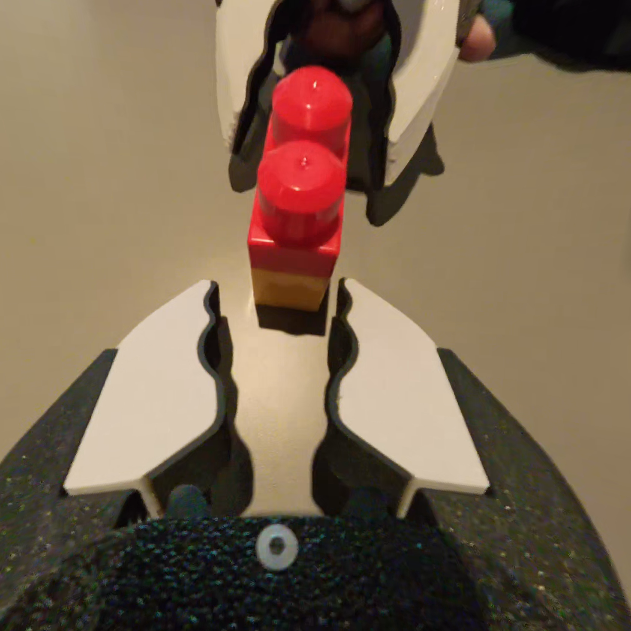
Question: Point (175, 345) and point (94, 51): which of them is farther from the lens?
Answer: point (94, 51)

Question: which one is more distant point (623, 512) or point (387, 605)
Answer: point (623, 512)

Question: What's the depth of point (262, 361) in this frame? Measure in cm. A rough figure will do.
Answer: 16

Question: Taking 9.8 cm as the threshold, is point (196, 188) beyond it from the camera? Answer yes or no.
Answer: Yes

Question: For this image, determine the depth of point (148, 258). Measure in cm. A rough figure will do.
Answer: 17

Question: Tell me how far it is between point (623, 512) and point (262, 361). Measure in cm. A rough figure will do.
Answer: 16

